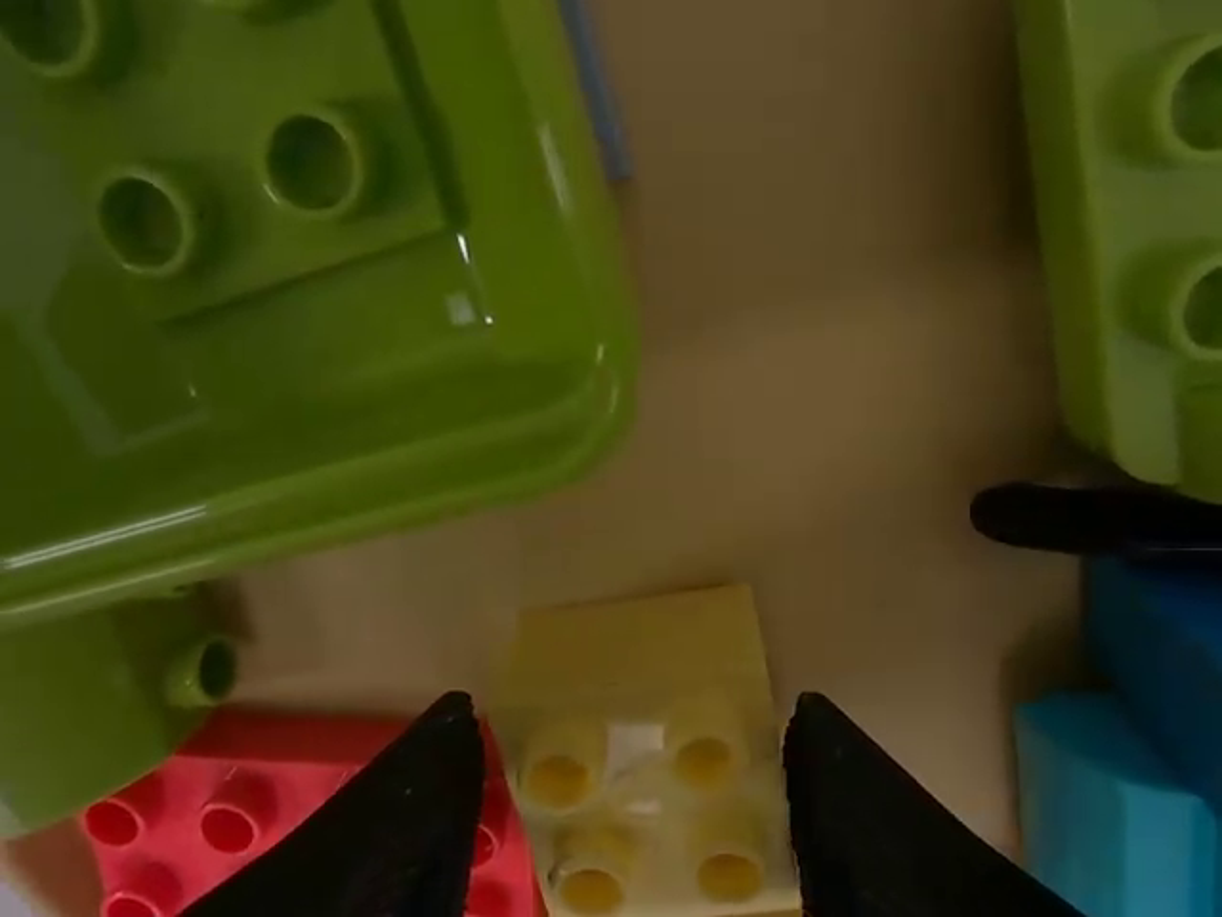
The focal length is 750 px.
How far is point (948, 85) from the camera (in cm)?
7.6
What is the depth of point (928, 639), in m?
0.098
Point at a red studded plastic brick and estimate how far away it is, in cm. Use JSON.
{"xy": [260, 763], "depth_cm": 9.8}
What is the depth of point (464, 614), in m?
0.100
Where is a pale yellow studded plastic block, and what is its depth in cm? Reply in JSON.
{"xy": [640, 652], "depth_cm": 8.7}
